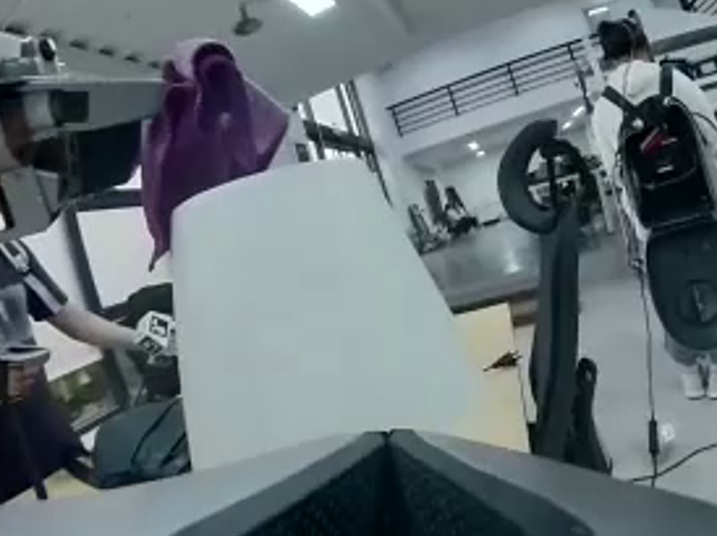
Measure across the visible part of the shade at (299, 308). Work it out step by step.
Physical size ≈ 15.1 cm
Edges: (179, 328), (434, 287)
Apparent size = √((434 - 179)² + (328 - 287)²) = 258 px
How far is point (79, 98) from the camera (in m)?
0.204
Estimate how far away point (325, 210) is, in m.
0.211
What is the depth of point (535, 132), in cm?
59.9
